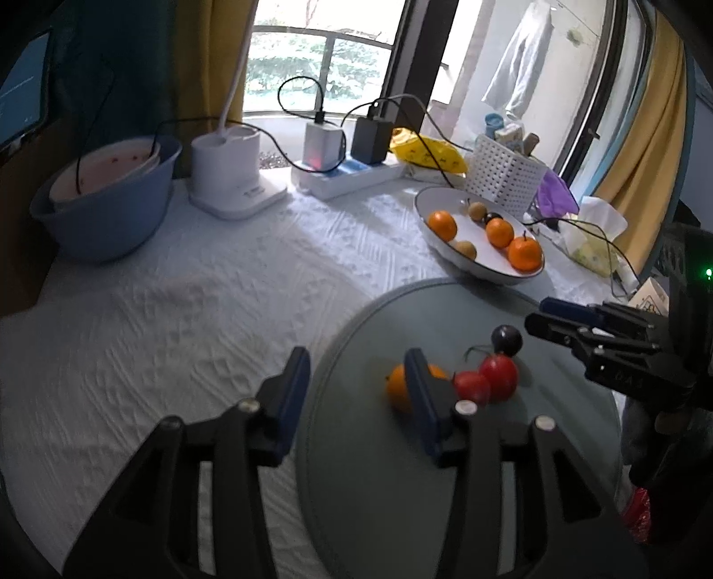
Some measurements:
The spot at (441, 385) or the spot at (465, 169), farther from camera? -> That's the spot at (465, 169).
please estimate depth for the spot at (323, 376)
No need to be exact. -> Somewhere near 0.16 meters.
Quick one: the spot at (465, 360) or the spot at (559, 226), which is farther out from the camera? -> the spot at (559, 226)
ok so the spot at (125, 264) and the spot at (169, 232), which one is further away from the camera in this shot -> The spot at (169, 232) is the more distant one.
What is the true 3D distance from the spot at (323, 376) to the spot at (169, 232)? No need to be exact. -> Somewhere around 0.21 meters.
